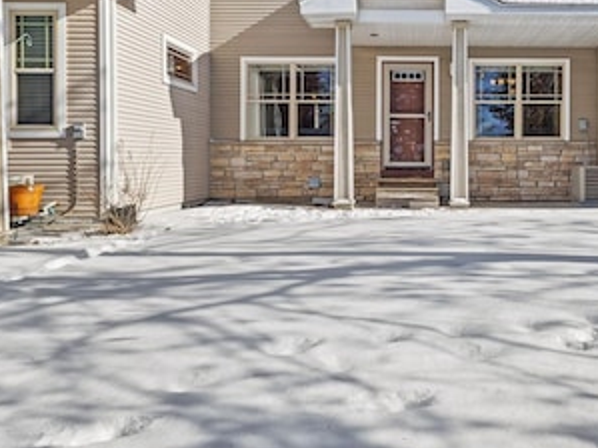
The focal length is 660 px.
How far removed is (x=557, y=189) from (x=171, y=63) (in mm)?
7241

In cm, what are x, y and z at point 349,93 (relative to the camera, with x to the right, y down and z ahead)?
(79, -204, 1018)

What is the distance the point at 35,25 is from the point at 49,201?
92.3 inches

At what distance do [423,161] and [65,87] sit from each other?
631cm

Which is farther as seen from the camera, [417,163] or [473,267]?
[417,163]

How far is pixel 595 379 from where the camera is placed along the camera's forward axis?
2.77 m

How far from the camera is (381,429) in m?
2.51

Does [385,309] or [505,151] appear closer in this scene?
[385,309]

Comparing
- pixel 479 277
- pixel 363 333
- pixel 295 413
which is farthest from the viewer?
pixel 479 277

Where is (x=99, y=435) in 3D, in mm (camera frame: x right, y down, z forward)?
(-712, 774, 2735)

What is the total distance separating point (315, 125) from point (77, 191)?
15.6ft

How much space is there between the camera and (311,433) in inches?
99.7

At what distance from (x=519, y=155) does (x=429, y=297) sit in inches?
344

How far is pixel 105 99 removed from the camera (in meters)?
9.26

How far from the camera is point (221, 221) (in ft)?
31.3

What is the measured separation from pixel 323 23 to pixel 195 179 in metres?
3.63

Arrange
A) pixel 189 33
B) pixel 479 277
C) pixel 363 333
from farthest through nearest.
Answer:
1. pixel 189 33
2. pixel 479 277
3. pixel 363 333

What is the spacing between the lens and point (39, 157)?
31.2ft

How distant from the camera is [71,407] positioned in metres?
2.99

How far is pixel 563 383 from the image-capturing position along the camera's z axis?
2.77 metres

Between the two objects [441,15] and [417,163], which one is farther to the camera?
[417,163]

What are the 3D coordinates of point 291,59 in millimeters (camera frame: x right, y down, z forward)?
(-115, -3111, 12485)

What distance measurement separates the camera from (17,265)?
6077mm
